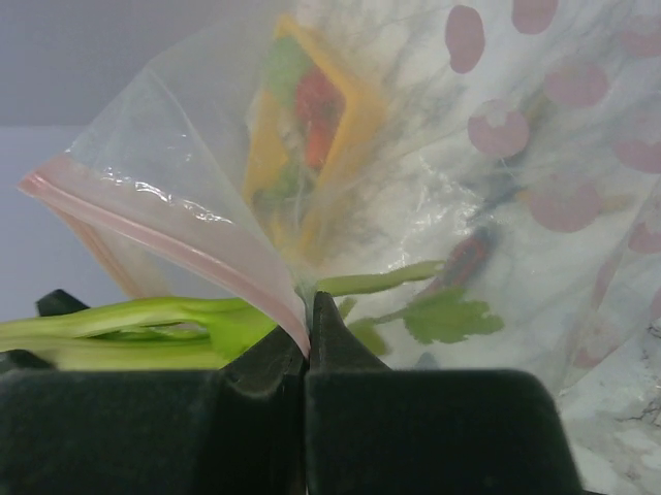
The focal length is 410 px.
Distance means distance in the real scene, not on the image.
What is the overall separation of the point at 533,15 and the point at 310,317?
13.43 inches

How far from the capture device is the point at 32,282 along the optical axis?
2.264 feet

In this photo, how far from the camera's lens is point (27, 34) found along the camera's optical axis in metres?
0.59

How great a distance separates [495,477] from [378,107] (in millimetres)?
516

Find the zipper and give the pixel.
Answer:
[156, 230]

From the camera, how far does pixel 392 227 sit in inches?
20.20

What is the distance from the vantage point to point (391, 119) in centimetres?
49.2

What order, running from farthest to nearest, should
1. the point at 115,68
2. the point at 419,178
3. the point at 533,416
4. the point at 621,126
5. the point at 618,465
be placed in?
the point at 115,68 → the point at 419,178 → the point at 618,465 → the point at 621,126 → the point at 533,416

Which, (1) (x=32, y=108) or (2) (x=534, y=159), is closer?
(2) (x=534, y=159)

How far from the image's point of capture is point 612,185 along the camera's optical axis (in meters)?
0.29

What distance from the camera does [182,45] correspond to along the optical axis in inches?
26.56

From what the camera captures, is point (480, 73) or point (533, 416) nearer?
point (533, 416)

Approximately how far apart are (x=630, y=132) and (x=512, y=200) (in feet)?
0.34

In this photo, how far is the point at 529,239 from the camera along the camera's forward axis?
0.36 m

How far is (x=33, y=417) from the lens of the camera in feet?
0.10

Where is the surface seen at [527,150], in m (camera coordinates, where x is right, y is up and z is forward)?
(0.166, 0.085, 0.345)

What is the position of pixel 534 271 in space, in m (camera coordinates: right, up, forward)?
(0.177, -0.019, 0.355)

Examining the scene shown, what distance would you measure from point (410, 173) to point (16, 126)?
29.76 inches
